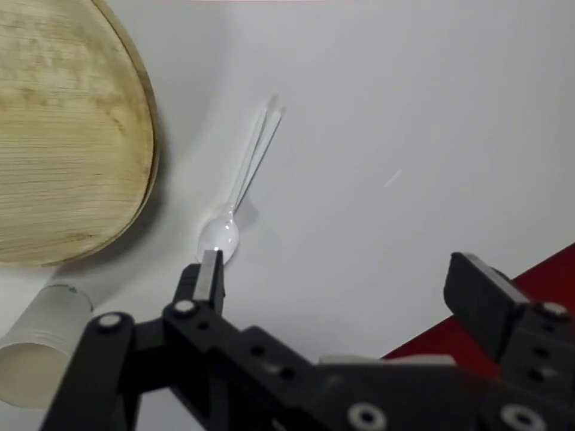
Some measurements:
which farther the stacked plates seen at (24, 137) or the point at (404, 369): The stacked plates seen at (24, 137)
